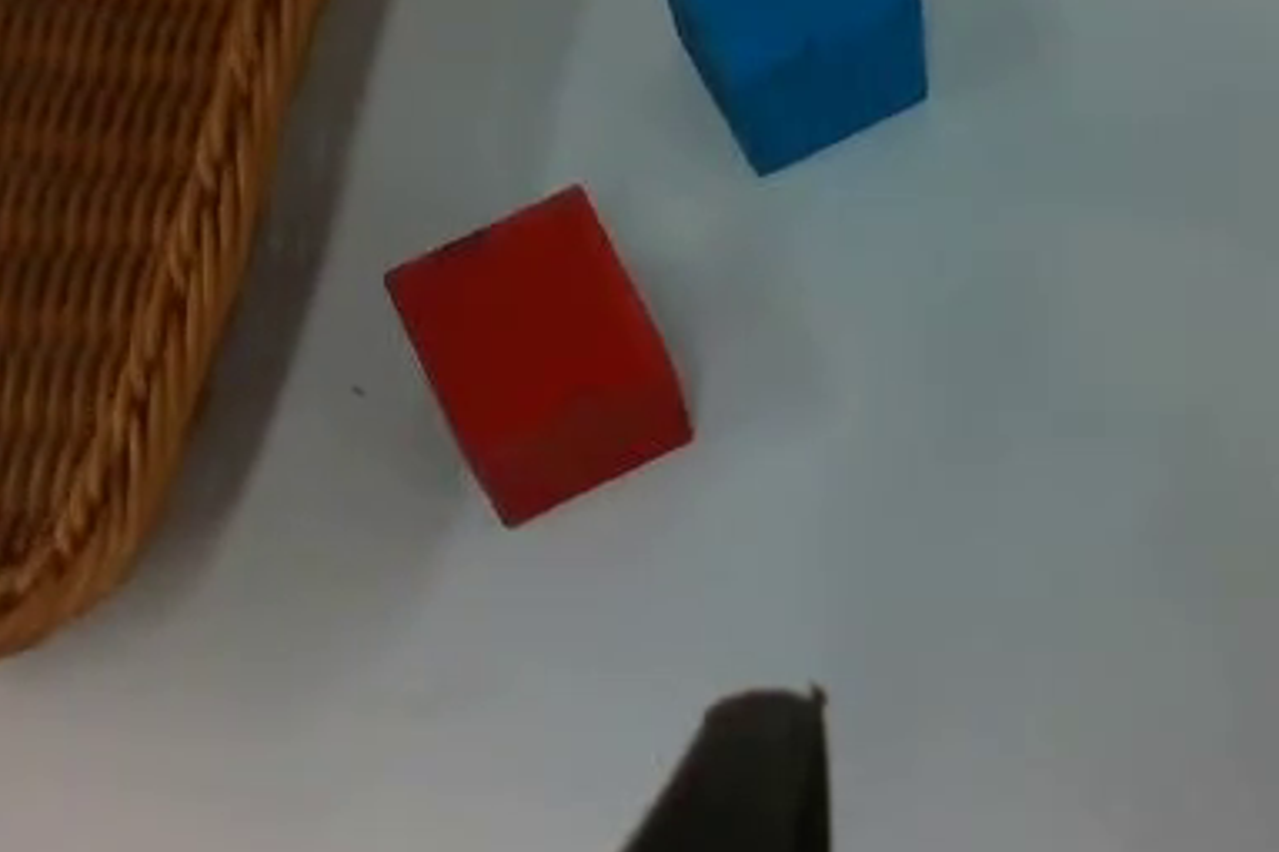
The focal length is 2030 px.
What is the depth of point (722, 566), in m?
0.469
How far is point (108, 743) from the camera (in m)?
0.456
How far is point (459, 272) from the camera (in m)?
0.450
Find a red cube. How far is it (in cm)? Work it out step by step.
Location: (529, 322)
Endpoints: (481, 230), (603, 479)
Size in pixels = √((603 − 481)² + (479 − 230)²) = 277 px
Physical size ≈ 6.4 cm
Distance = focal length × physical size ÷ size in pixels = 2030 × 6.4 ÷ 277 = 46.9 cm
